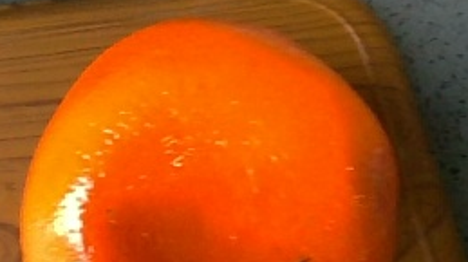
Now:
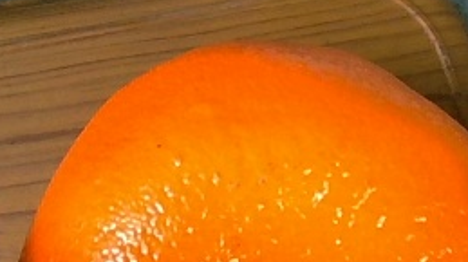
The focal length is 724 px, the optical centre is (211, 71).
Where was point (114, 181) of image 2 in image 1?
[99, 96]
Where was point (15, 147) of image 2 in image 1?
[29, 109]
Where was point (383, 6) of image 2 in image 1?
[320, 16]
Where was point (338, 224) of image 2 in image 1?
[243, 124]
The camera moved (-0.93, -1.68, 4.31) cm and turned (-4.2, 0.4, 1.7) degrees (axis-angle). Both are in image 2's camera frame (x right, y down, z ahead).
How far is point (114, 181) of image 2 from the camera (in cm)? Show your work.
Same point in image 1: (99, 96)
Lens distortion: small
Without the rotation = (99, 96) rotated by (4.2, -0.4, -1.7) degrees = (94, 46)
Shift in y = 46 - 181 = -135 px
Pixels from centre = 46 - 71 = -25 px
Depth = (focal length · move down - pixels from centre · move ahead) / shift = (724 · (-1.68) - (-25) · 4.31) / (-135) = (-1216.32 - (-107.75)) / (-135) = -1108.57 / (-135) = 8.2 cm
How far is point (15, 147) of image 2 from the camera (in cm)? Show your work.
Same point in image 1: (29, 109)
Lens distortion: small
Without the rotation = (29, 109) rotated by (4.2, -0.4, -1.7) degrees = (24, 61)
Shift in y = 61 - 147 = -86 px
Pixels from centre = 61 - 71 = -10 px
Depth = (focal length · move down - pixels from centre · move ahead) / shift = (724 · (-1.68) - (-10) · 4.31) / (-86) = (-1216.32 - (-43.1)) / (-86) = -1173.22 / (-86) = 13.6 cm
